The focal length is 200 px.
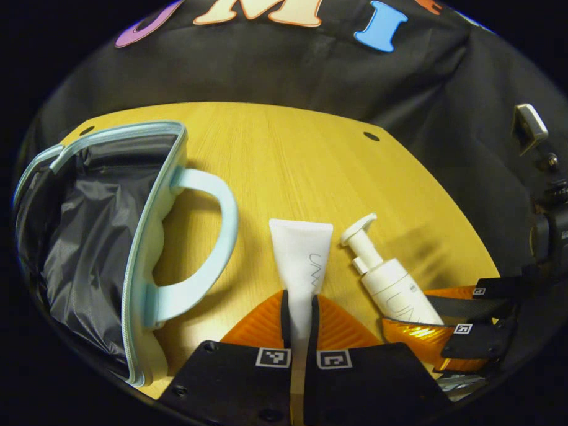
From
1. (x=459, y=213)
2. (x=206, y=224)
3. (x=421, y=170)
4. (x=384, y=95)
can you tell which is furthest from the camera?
(x=384, y=95)

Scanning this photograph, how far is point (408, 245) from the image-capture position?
24.0 cm

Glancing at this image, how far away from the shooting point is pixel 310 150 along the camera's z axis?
36.3cm

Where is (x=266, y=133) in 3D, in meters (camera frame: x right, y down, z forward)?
(-0.039, -0.190, 0.385)

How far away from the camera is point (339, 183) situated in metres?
0.31

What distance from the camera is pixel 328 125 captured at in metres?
0.49

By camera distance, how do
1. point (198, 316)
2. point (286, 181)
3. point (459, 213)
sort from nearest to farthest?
point (198, 316), point (286, 181), point (459, 213)

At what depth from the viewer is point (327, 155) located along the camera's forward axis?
363 mm

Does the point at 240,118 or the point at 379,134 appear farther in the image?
the point at 379,134

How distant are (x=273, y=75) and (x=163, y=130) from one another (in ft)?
1.42

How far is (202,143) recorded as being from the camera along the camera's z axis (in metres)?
0.32

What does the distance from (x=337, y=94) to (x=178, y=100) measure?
0.50 m

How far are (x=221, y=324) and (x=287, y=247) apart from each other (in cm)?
9.6

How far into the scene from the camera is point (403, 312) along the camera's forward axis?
0.13 meters

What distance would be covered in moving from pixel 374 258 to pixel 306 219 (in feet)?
0.32

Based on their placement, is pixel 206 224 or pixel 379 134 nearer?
pixel 206 224

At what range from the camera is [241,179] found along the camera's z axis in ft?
0.88

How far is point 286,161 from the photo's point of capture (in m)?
0.32

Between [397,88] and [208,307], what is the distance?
0.83 meters

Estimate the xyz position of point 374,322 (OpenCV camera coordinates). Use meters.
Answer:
(0.089, 0.127, 0.157)

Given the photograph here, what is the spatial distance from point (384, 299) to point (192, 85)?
69.4 centimetres

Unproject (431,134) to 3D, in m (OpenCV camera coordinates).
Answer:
(0.555, -0.350, 0.549)

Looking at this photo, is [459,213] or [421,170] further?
[421,170]
